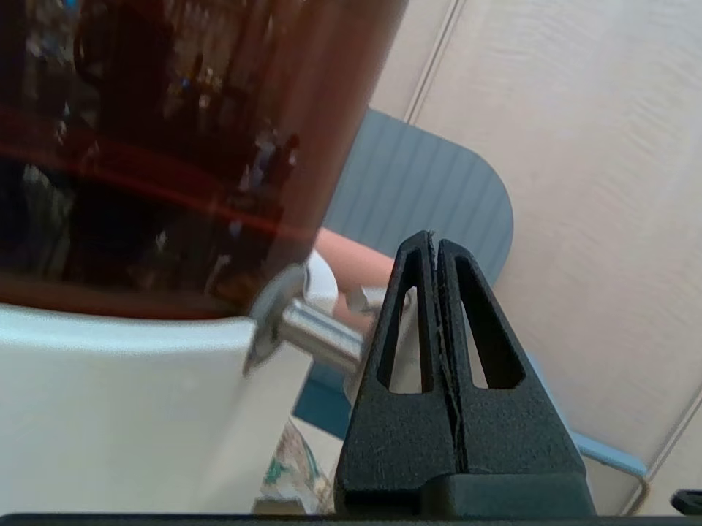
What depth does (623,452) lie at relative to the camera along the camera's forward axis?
1.060 metres

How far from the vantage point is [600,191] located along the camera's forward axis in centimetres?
98.7

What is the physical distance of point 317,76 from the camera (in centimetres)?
15.6

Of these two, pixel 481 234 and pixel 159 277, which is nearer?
pixel 159 277

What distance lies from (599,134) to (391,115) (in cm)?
45.0

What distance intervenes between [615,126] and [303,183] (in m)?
1.018

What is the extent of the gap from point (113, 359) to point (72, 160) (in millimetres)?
54

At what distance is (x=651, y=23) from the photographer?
3.043 ft

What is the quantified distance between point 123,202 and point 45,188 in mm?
18

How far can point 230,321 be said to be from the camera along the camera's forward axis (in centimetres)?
16.1

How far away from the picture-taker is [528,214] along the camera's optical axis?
1.024 m

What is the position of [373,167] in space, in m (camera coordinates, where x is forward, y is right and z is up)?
(1.034, 0.050, 0.206)

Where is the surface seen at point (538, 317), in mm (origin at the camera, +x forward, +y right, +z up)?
(1055, 429, -125)

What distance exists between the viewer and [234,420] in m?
0.175

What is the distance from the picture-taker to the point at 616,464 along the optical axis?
3.427 ft

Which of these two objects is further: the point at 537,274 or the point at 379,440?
the point at 537,274

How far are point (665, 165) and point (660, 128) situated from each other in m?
0.079

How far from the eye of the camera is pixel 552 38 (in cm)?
96.9

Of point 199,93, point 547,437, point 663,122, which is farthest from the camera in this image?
point 663,122

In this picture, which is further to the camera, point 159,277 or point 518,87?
point 518,87

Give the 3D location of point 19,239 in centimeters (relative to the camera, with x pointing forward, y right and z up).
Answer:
(13.3, -8.8, 0.6)

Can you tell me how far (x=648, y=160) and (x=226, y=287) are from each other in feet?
3.505

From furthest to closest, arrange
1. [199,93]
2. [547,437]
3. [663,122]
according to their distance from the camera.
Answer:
[663,122]
[199,93]
[547,437]
